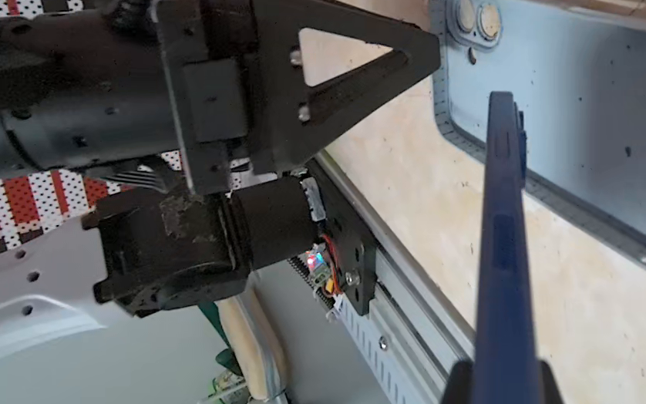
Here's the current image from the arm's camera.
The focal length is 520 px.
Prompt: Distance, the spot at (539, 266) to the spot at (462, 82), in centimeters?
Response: 8.7 cm

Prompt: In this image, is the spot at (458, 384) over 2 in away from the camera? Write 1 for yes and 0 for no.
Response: 1

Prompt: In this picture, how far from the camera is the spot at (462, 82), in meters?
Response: 0.237 m

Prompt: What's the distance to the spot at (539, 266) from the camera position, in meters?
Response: 0.218 m

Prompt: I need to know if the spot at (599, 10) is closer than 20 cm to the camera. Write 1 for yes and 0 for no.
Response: 1

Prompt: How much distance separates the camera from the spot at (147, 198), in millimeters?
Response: 411 mm

